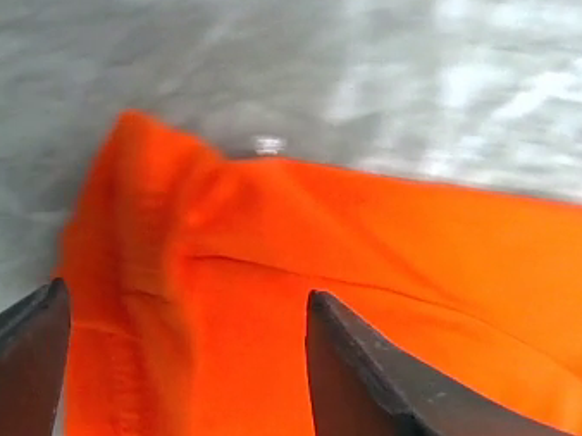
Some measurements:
the point at (61, 123)-the point at (465, 228) closer to camera: the point at (61, 123)
estimated depth of the point at (145, 317): 20.3 cm
camera depth of the point at (212, 50): 19.4 cm
